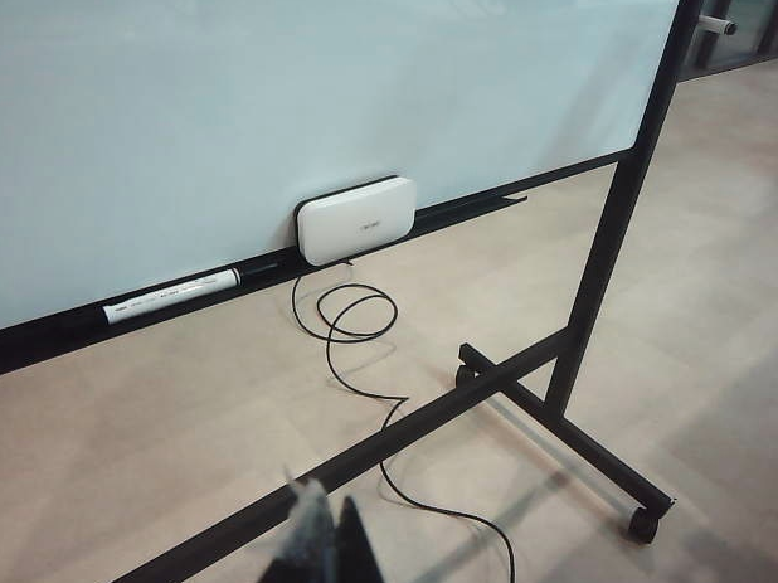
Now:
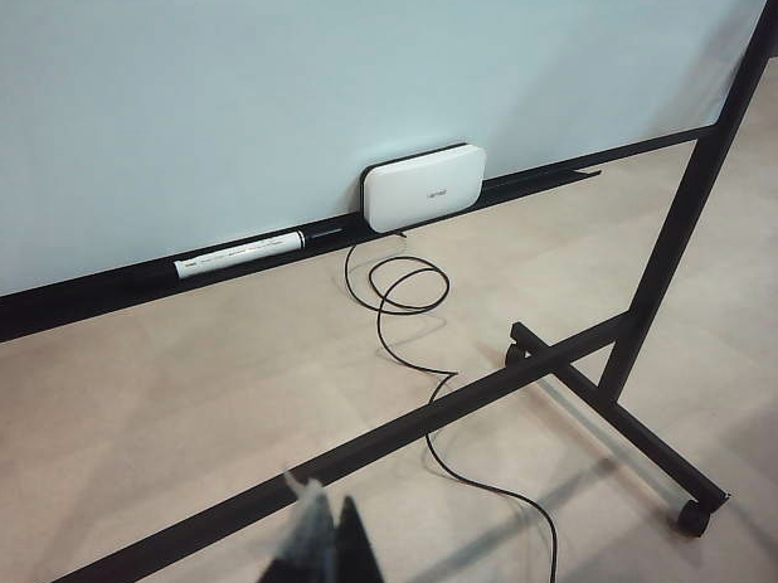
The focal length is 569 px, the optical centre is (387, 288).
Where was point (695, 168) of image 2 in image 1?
[618, 187]
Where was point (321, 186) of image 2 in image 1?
[254, 223]
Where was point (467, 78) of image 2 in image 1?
[393, 114]
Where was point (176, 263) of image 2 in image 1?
[106, 308]
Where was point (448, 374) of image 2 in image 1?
[400, 399]
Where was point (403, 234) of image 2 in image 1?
[349, 263]
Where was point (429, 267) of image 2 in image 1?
[377, 293]
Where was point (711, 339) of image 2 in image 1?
[648, 348]
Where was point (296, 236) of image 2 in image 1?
[231, 273]
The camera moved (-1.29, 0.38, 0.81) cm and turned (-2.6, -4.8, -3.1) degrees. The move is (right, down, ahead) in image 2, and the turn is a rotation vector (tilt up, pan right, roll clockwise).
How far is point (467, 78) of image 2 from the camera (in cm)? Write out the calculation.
Same point in image 1: (393, 114)
Lens distortion: small
Without the rotation = (393, 114) rotated by (2.6, 4.8, 3.1) degrees = (452, 86)
Disparity in x = 452 - 467 = -15 px
Pixels from centre = 452 - 387 = 65 px
Depth = (focal length * move right - pixels from centre * move ahead) / disparity = (569 * (-1.29) - 65 * 0.81) / (-15) = (-734.01 - 52.65) / (-15) = -786.66 / (-15) = 52.4 cm
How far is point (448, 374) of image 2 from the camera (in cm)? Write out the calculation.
Same point in image 1: (400, 399)
Lens distortion: small
Without the rotation = (400, 399) rotated by (2.6, 4.8, 3.1) degrees = (442, 375)
Disparity in x = 442 - 448 = -6 px, too small to triangulate
Depth: about 132.5 cm
